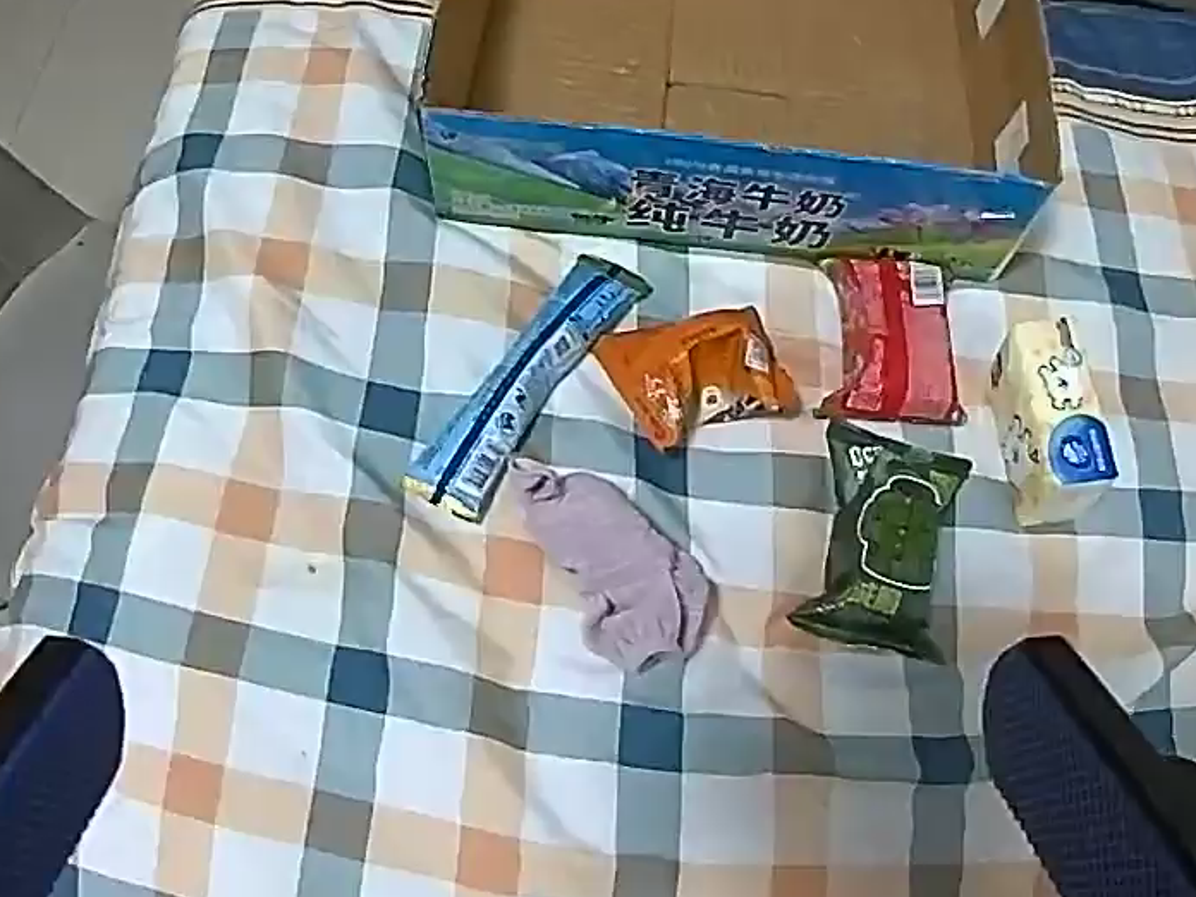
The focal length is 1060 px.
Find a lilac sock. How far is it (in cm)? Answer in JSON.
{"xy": [626, 573], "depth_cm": 46.4}
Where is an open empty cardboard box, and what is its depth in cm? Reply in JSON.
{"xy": [738, 28], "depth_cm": 65.5}
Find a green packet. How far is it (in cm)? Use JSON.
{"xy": [884, 538], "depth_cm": 46.8}
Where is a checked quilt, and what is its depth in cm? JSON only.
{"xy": [712, 818], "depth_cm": 43.2}
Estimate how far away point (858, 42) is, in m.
0.651
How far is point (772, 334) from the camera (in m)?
0.561
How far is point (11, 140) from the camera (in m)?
1.522
